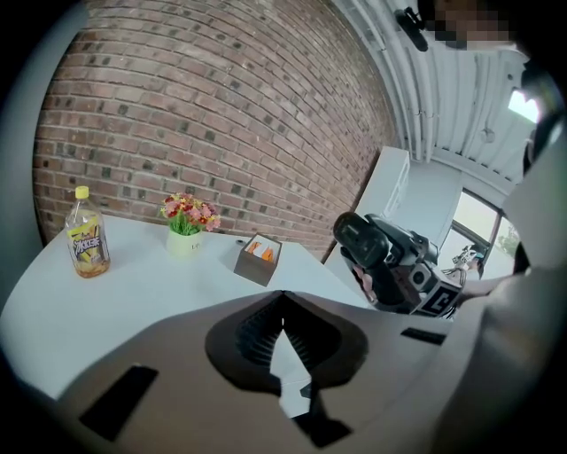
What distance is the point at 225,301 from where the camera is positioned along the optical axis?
0.318m

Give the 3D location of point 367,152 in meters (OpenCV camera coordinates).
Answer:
(0.799, -0.709, 1.055)

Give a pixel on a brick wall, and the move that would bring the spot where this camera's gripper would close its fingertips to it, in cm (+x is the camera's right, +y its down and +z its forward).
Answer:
[221,115], offset (-25.5, -49.3, 30.2)

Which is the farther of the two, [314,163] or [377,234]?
[314,163]

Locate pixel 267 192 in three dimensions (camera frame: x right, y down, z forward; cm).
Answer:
(-8.7, -18.0, 70.2)

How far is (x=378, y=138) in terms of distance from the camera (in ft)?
3.528

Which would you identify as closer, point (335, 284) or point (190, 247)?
point (190, 247)

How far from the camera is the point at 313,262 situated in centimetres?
79.9

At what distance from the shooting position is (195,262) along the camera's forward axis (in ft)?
1.268

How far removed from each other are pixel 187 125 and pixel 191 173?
0.189 m

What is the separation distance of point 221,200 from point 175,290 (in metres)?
0.428

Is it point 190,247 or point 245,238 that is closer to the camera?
point 190,247

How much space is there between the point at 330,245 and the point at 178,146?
152.4cm

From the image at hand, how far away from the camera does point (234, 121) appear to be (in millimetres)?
449

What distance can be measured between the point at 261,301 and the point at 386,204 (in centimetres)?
140.3

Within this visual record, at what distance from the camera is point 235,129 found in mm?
468

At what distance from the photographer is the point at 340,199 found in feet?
3.737

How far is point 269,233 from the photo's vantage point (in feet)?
2.792
